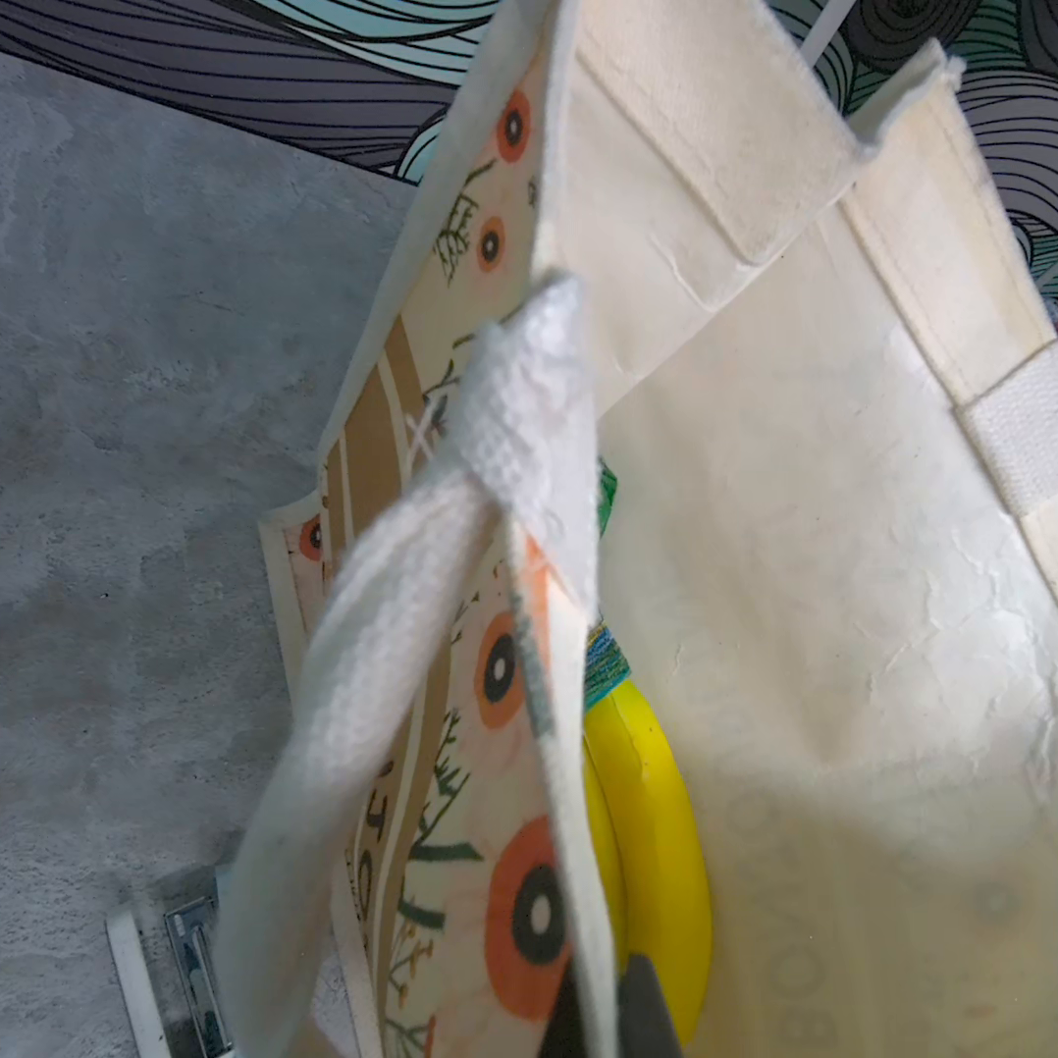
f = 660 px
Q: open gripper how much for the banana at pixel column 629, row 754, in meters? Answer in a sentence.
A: The width across the banana at pixel column 629, row 754 works out to 0.040 meters.
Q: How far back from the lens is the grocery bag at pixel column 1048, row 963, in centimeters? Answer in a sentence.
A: The grocery bag at pixel column 1048, row 963 lies at roughly 22.9 centimeters from the camera.
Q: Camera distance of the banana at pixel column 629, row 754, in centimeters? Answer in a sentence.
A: Looking through the camera, the banana at pixel column 629, row 754 is about 30.4 centimeters away.
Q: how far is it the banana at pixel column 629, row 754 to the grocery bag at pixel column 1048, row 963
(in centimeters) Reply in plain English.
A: Straight-line distance, the banana at pixel column 629, row 754 to the grocery bag at pixel column 1048, row 963: 17.0 centimeters.
